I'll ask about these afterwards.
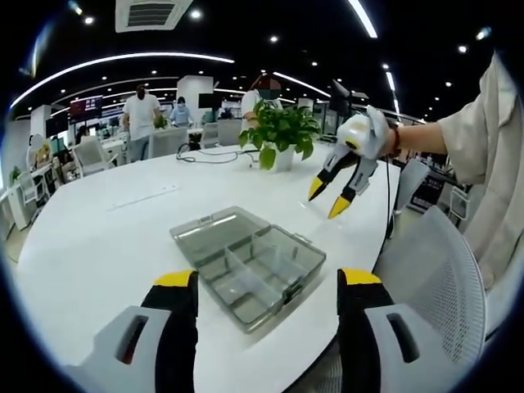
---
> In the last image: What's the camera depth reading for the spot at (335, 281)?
24.0 cm.
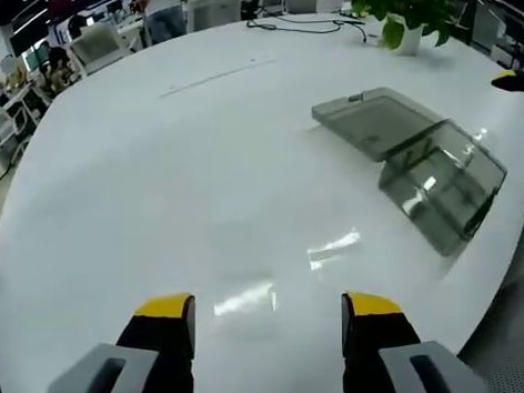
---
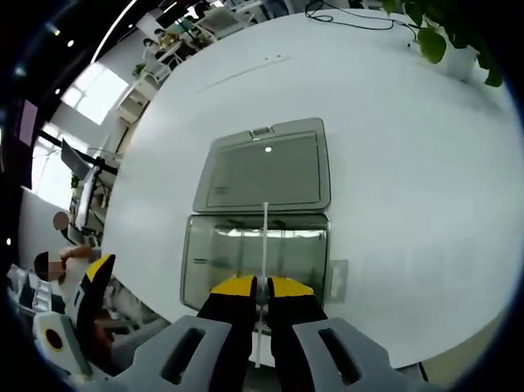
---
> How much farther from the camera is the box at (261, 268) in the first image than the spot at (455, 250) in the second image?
9.2 cm.
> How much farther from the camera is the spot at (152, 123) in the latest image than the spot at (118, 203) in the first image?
11.7 cm.
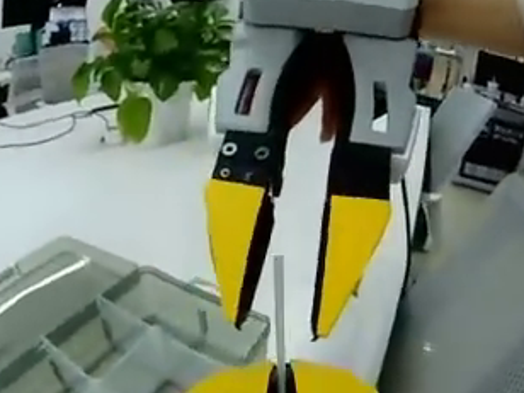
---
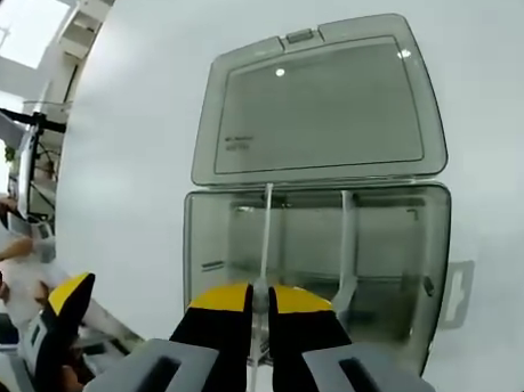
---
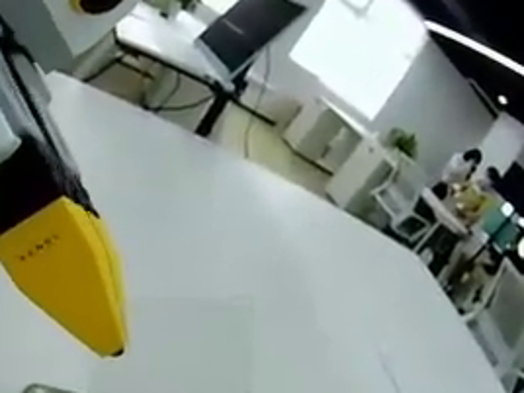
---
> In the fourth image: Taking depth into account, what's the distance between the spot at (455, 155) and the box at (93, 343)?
119.4 cm.
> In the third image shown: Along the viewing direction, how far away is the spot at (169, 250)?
26.1 cm.
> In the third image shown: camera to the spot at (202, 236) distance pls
20.9 cm.
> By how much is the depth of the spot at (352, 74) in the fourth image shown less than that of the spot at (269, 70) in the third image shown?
16.6 cm.
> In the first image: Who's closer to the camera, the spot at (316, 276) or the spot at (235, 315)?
The spot at (235, 315).
